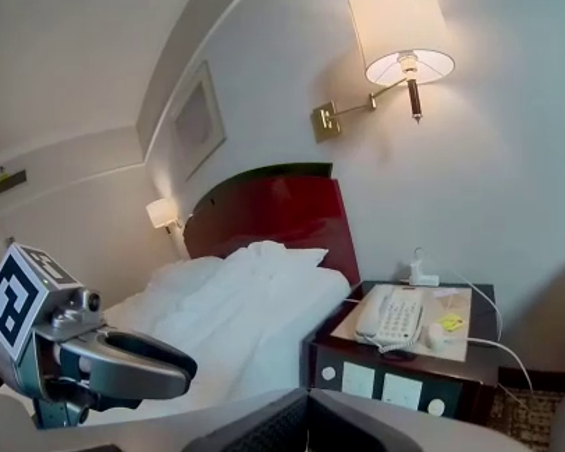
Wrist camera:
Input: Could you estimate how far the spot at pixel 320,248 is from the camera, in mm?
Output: 981 mm.
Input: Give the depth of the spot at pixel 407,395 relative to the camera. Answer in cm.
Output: 30.4 cm.
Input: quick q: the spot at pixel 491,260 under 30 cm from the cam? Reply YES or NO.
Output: NO.
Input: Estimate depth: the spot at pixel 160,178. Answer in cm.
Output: 241.4 cm.
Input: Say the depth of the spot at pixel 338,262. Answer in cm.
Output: 92.7 cm.
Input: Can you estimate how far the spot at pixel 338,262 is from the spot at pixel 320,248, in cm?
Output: 11.1 cm.
